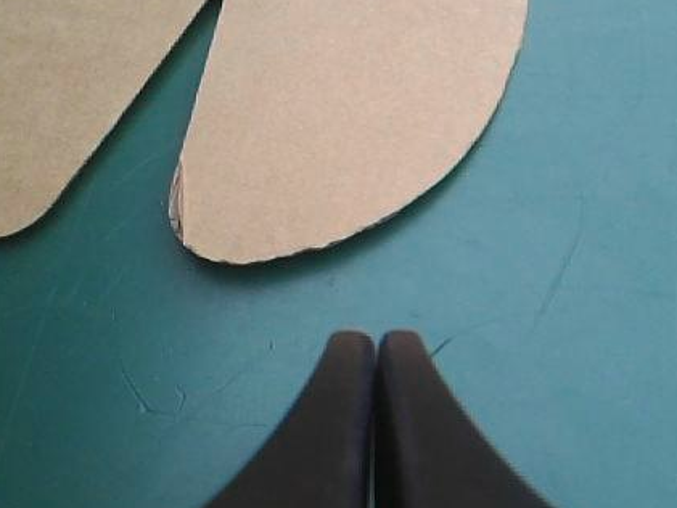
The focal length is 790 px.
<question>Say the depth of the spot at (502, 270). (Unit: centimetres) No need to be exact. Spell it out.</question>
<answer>Twenty-three centimetres</answer>
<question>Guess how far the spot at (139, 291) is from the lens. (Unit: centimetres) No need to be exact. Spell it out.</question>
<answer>Twenty-three centimetres</answer>
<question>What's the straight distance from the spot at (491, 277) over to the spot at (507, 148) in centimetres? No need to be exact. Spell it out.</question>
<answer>Four centimetres</answer>
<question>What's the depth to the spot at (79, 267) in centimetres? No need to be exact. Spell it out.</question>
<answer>Twenty-three centimetres</answer>
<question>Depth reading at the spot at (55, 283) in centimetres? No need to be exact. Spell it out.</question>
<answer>Twenty-three centimetres</answer>
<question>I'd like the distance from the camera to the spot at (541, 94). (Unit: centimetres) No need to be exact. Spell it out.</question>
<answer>Twenty-five centimetres</answer>
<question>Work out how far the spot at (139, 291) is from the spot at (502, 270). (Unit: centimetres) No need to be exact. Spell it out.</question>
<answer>Ten centimetres</answer>
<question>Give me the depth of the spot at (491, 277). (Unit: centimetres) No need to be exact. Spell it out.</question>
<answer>Twenty-three centimetres</answer>
